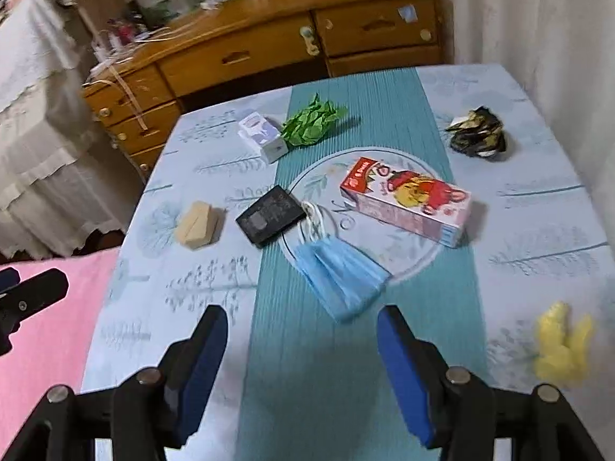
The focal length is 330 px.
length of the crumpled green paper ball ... 8.3 cm.
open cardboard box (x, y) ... Not found.
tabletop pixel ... 541,201
